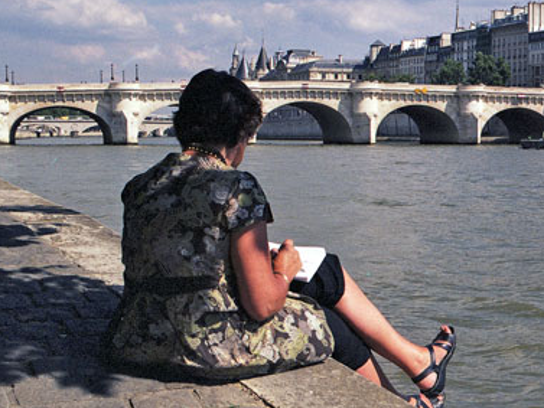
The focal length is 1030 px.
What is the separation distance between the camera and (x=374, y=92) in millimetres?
63975

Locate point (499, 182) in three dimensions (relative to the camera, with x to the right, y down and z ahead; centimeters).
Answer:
(542, -52, 2406)

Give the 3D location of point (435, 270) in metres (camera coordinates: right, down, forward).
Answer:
(1.46, 0.60, 9.10)

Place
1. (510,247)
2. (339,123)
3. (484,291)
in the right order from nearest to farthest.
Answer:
1. (484,291)
2. (510,247)
3. (339,123)

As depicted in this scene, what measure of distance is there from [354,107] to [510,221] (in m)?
50.9

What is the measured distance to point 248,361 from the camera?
3.14 metres

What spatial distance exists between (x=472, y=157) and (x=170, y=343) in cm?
3988

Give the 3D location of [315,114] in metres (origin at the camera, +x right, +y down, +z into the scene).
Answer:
(2.99, -6.14, 70.66)

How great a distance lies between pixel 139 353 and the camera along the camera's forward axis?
3.22m

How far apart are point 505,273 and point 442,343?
5226 millimetres

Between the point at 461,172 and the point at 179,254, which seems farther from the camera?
the point at 461,172

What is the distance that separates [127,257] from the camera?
3.20 m

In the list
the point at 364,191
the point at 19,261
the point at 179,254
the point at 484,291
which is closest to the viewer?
the point at 179,254

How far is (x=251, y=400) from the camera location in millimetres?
3044

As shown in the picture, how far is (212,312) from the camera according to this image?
3047 mm

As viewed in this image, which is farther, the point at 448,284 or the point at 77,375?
the point at 448,284

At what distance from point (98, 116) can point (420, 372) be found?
5827 cm

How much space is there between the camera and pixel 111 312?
437 cm

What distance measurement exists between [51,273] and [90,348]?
70.4 inches

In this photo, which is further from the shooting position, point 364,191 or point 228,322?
point 364,191

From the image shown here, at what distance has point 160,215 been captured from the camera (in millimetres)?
3071

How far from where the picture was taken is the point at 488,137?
77.2 meters

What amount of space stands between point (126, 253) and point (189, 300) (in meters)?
0.30
